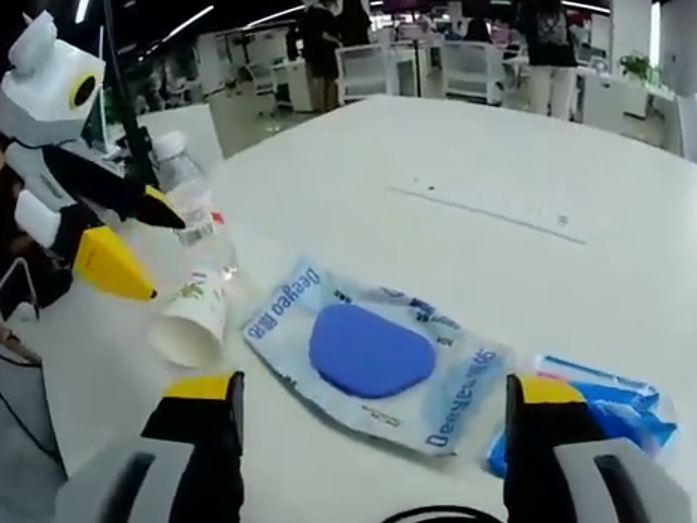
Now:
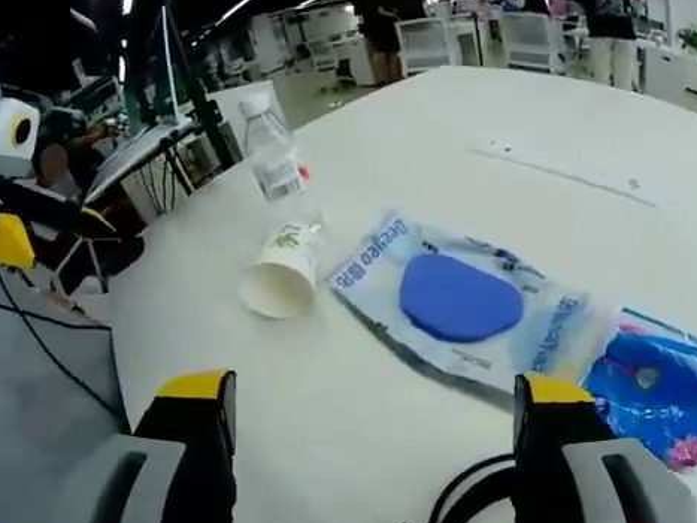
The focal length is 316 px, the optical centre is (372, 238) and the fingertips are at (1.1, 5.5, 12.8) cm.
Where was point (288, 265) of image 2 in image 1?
[190, 318]
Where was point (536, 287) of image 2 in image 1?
[451, 339]
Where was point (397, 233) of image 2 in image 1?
[309, 283]
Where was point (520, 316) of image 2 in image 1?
[432, 369]
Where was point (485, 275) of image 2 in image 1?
[397, 327]
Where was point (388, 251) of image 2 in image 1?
[300, 301]
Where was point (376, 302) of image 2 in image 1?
[286, 355]
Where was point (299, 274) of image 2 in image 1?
[202, 327]
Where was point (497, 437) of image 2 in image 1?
[411, 491]
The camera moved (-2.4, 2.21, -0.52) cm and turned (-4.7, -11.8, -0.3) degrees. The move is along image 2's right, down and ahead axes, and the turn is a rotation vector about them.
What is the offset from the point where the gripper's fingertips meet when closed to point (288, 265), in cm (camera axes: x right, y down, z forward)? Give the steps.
Same point in image 1: (190, 318)
Lens distortion: too large to triangulate
Depth: about 25.0 cm
Right of the camera: about -6.8 cm
Down from the camera: about 2.2 cm
From the fingertips = (right, down, depth) - fingertips = (-6.8, 2.2, 25.0) - (1.1, 5.5, 12.8) = (-7.9, -3.3, 12.2) cm
If I closed now, would that point be between the fingertips? no
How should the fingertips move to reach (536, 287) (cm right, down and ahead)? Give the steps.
Same point in image 1: (451, 339)
Lens distortion: large, but it mostly cancels out here
With the camera's turn undone = (451, 339) rotated by (4.7, 11.8, 0.3) degrees = (522, 318)
Disparity in y = 318 - 287 = 31 px
Pixels from centre = 318 - 238 = 80 px
Depth = (focal length * move down - pixels from centre * move ahead) / disparity = (316 * 2.21 - 80 * (-0.52)) / 31 = (698.36 - (-41.6)) / 31 = 739.96 / 31 = 23.9 cm
Right of the camera: about 13.8 cm
Down from the camera: about 4.1 cm
From the fingertips = (right, down, depth) - fingertips = (13.8, 4.1, 23.9) - (1.1, 5.5, 12.8) = (12.7, -1.4, 11.1) cm
If I closed now, would that point be between the fingertips? no
